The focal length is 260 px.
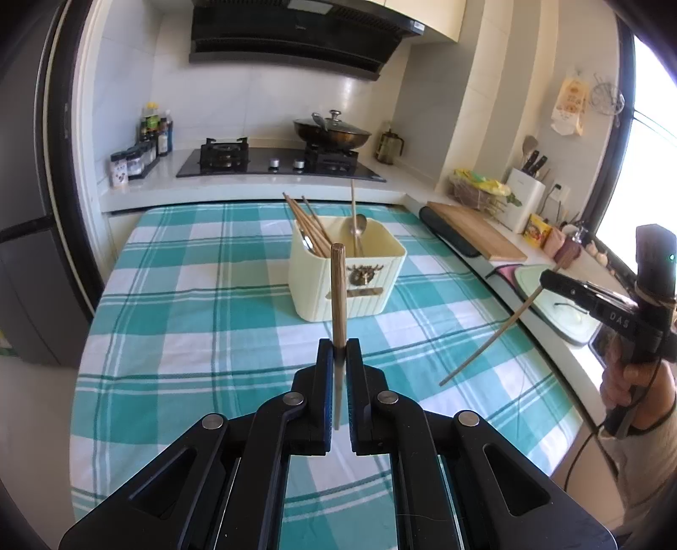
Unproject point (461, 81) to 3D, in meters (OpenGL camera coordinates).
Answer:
(0.516, 0.814, -0.748)

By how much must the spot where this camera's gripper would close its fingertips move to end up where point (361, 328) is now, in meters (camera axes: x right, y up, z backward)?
(0.042, -0.045, -0.294)

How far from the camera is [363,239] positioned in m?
0.48

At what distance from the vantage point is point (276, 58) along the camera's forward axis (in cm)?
78.9

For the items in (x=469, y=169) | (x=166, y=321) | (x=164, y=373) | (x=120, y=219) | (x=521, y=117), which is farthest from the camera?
(x=469, y=169)

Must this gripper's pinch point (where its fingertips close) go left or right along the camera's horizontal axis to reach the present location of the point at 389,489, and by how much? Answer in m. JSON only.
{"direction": "right", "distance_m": 0.062}

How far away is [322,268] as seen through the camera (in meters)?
0.35

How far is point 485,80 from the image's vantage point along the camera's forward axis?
72.3cm

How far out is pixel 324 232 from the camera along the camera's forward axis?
43.7 centimetres

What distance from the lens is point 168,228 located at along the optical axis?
1.777 feet

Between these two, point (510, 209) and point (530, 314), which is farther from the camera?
point (510, 209)

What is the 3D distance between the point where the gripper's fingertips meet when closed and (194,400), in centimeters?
25.0

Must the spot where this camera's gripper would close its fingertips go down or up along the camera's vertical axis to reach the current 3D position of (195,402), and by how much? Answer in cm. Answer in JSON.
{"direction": "down", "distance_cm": 11.7}

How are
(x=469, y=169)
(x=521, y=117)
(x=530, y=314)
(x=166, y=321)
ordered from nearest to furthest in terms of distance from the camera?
(x=166, y=321) < (x=530, y=314) < (x=521, y=117) < (x=469, y=169)

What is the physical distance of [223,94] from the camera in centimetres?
87.9

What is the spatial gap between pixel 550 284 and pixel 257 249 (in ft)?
1.70

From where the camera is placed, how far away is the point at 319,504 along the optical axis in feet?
0.66

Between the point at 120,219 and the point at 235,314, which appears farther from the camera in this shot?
the point at 120,219

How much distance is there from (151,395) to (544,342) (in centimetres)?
72.5

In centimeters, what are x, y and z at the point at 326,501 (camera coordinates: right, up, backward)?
(-1.0, -23.8, -20.6)

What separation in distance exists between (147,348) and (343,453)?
30.4 centimetres

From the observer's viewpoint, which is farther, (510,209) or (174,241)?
(510,209)

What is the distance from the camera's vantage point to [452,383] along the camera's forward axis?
14.21 inches

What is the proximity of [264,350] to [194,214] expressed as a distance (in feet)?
1.52

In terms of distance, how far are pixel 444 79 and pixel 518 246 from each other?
0.79 meters

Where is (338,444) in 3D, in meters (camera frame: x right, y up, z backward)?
(0.003, -0.195, -0.265)

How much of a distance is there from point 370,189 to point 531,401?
2.492ft
